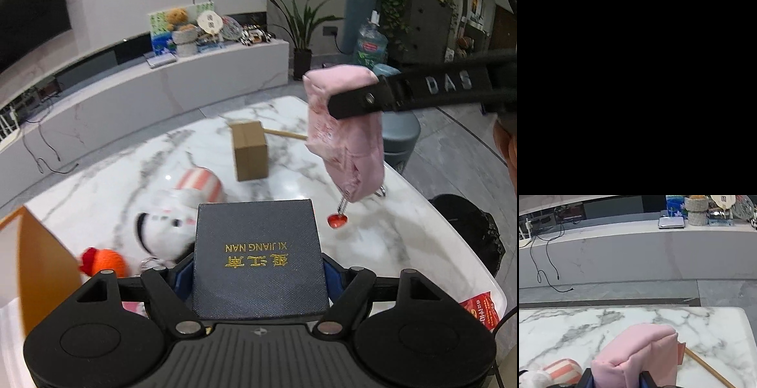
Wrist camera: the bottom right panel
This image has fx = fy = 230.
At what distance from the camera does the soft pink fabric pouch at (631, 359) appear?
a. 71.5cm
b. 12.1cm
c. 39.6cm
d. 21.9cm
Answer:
b
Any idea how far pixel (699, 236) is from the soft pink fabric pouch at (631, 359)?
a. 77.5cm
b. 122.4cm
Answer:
b
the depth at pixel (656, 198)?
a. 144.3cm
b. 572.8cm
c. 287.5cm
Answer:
a
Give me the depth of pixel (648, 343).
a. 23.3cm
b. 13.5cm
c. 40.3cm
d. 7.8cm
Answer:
b
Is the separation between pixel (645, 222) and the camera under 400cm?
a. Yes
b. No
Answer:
a
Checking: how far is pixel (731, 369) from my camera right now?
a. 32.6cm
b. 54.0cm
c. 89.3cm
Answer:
a
